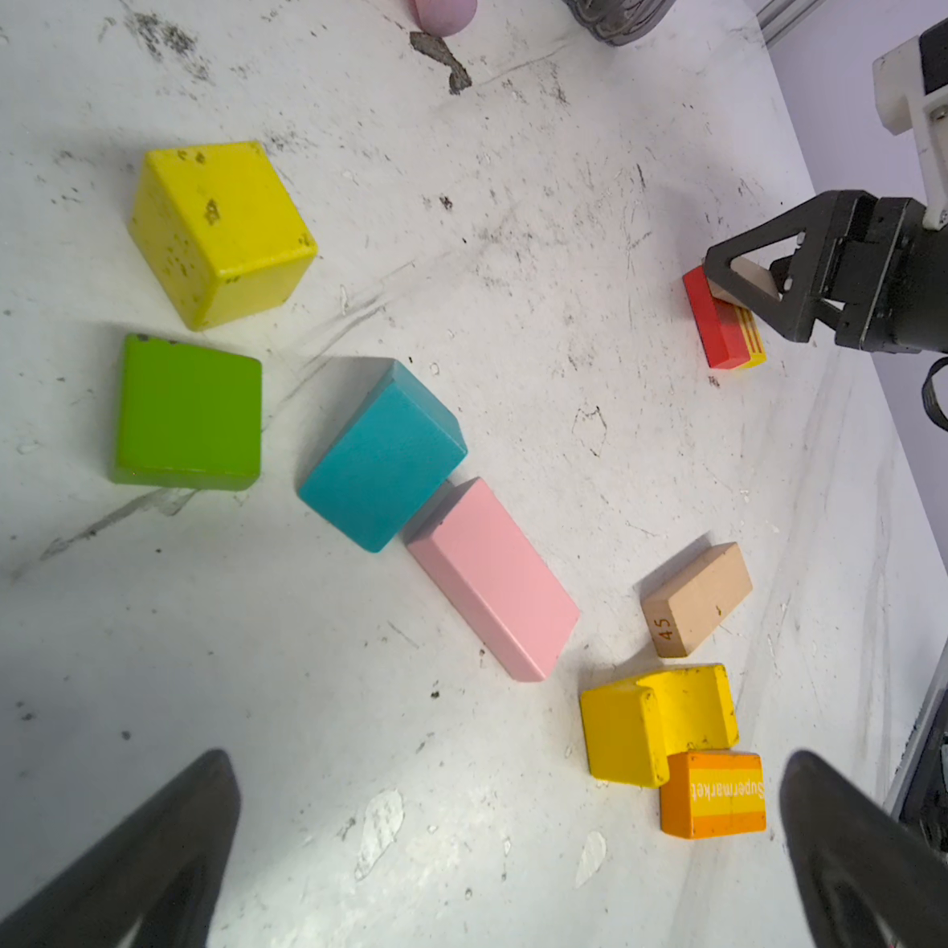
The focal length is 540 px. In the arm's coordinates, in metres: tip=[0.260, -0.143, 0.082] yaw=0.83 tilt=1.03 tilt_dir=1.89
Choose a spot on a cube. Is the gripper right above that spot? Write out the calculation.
Cube: pixel (226, 243)
Spot straight below the gripper: (343, 762)
Offset right in the picture: about -0.055 m
Offset up in the picture: about 0.108 m
Picture right, in the arm's axes = (cos(yaw), sin(yaw)) = (cos(0.83), sin(0.83)) = (0.675, 0.738)
Picture up, in the arm's axes = (-sin(yaw), cos(yaw)) = (-0.738, 0.675)
Move = offset right * picture right + offset up * picture up = -0.055 * (0.675, 0.738) + 0.108 * (-0.738, 0.675) = (-0.117, 0.032) m
Goal = tip + move = (0.260, -0.143) + (-0.117, 0.032) = (0.143, -0.111) m
Distance to move = sqrt((-0.117)^2 + 0.032^2) = 0.121 m
Lined up (within 0.02 m)? 0.121 >= 0.02, so no
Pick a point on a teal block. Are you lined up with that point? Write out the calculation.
Teal block: pixel (397, 450)
Spot straight below the gripper: (343, 762)
Offset right in the picture: about -0.002 m
Offset up in the picture: about 0.077 m
Picture right, in the arm's axes = (cos(yaw), sin(yaw)) = (cos(0.83), sin(0.83)) = (0.675, 0.738)
Picture up, in the arm's axes = (-sin(yaw), cos(yaw)) = (-0.738, 0.675)
Move = offset right * picture right + offset up * picture up = -0.002 * (0.675, 0.738) + 0.077 * (-0.738, 0.675) = (-0.058, 0.050) m
Goal = tip + move = (0.260, -0.143) + (-0.058, 0.050) = (0.202, -0.093) m
Distance to move = sqrt((-0.058)^2 + 0.050^2) = 0.077 m
Lined up (within 0.02 m)? 0.077 >= 0.02, so no
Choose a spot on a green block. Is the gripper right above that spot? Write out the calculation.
Green block: pixel (188, 423)
Spot straight below the gripper: (343, 762)
Offset right in the picture: about -0.053 m
Offset up in the picture: about 0.070 m
Picture right, in the arm's axes = (cos(yaw), sin(yaw)) = (cos(0.83), sin(0.83)) = (0.675, 0.738)
Picture up, in the arm's axes = (-sin(yaw), cos(yaw)) = (-0.738, 0.675)
Move = offset right * picture right + offset up * picture up = -0.053 * (0.675, 0.738) + 0.070 * (-0.738, 0.675) = (-0.087, 0.008) m
Goal = tip + move = (0.260, -0.143) + (-0.087, 0.008) = (0.173, -0.135) m
Distance to move = sqrt((-0.087)^2 + 0.008^2) = 0.087 m
Lined up (within 0.02 m)? 0.087 >= 0.02, so no
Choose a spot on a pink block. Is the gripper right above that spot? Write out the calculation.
Pink block: pixel (472, 550)
Spot straight below the gripper: (343, 762)
Offset right in the picture: about 0.029 m
Offset up in the picture: about 0.055 m
Picture right, in the arm's axes = (cos(yaw), sin(yaw)) = (cos(0.83), sin(0.83)) = (0.675, 0.738)
Picture up, in the arm's axes = (-sin(yaw), cos(yaw)) = (-0.738, 0.675)
Move = offset right * picture right + offset up * picture up = 0.029 * (0.675, 0.738) + 0.055 * (-0.738, 0.675) = (-0.021, 0.059) m
Goal = tip + move = (0.260, -0.143) + (-0.021, 0.059) = (0.239, -0.084) m
Distance to move = sqrt((-0.021)^2 + 0.059^2) = 0.063 m
Lined up (within 0.02 m)? 0.063 >= 0.02, so no
